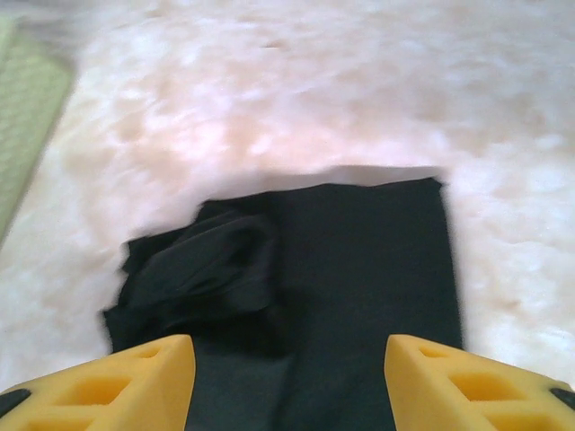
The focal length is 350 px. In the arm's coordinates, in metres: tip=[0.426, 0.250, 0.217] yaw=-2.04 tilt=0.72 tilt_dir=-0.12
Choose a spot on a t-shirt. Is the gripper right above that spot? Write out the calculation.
T-shirt: pixel (358, 287)
Going straight down, the gripper lands at: (356, 316)
Gap right in the image ≈ 0.002 m
Gap up in the image ≈ 0.021 m
Image right, in the arm's axes = (cos(yaw), sin(yaw)) = (cos(-2.04), sin(-2.04)) = (-0.452, -0.892)
Image up, in the arm's axes = (-sin(yaw), cos(yaw)) = (0.892, -0.452)
Move = gap right × image right + gap up × image up = 0.002 × (-0.452, -0.892) + 0.021 × (0.892, -0.452) = (0.018, -0.011) m
New position = tip + move = (0.426, 0.250) + (0.018, -0.011) = (0.444, 0.239) m
Distance to move = √(0.018² + (-0.011)²) = 0.021 m
Lined up (within 0.02 m)? 0.021 ≥ 0.02, so no
